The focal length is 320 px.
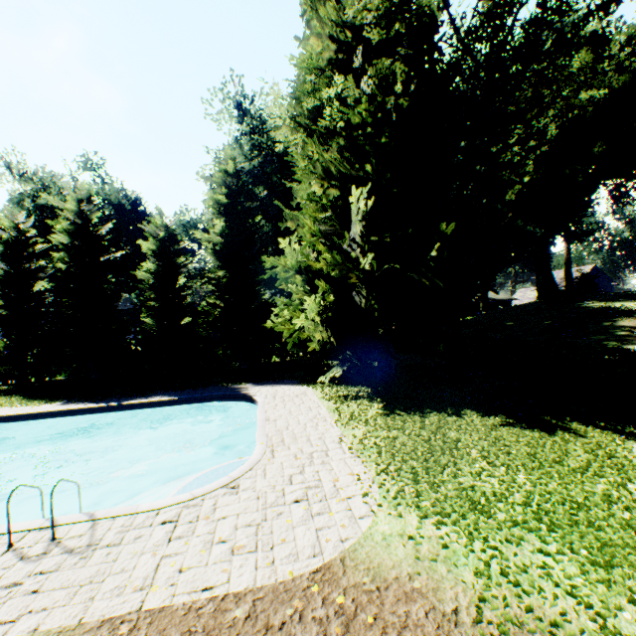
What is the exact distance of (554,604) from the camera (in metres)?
3.90

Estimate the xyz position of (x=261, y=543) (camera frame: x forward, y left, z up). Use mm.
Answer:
(5305, 937, -3755)

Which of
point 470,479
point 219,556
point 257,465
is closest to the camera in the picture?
point 219,556

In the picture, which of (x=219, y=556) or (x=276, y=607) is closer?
(x=276, y=607)

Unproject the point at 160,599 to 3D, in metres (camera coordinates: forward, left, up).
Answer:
(4.33, 2.14, -3.83)

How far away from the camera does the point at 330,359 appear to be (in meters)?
26.6

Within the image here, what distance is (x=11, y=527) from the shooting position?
5602mm

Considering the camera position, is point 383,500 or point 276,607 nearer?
point 276,607

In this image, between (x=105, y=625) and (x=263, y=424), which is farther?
(x=263, y=424)

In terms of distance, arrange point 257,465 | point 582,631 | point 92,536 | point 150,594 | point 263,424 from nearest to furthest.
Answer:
1. point 582,631
2. point 150,594
3. point 92,536
4. point 257,465
5. point 263,424

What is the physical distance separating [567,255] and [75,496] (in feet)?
145

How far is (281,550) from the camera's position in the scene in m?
5.12

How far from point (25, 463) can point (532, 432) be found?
68.2 ft

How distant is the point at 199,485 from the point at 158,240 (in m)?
20.5

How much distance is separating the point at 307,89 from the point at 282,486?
1846 centimetres

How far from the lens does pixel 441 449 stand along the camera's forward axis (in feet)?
27.1

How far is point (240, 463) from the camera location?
8.49 m

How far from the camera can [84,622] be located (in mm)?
4062

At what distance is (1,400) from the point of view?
1772 cm

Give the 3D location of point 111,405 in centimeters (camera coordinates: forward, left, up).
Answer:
(1540, 998, -426)

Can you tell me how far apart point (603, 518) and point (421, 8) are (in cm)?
1551

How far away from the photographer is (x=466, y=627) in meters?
3.71

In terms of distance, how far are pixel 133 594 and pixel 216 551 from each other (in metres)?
1.18
